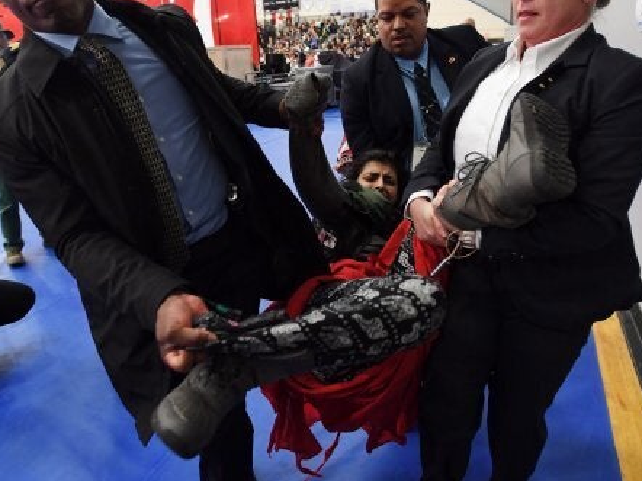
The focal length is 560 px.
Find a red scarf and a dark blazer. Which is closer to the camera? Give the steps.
Red scarf: pixel (363, 391), depth ≈ 121.1 cm
Dark blazer: pixel (119, 192), depth ≈ 100.1 cm
Depths: 100.1 < 121.1
Closer to the camera: dark blazer
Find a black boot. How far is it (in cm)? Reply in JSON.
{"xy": [217, 395], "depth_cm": 90.4}
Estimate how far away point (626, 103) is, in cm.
90.5
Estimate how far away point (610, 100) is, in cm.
91.1
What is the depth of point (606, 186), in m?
0.933
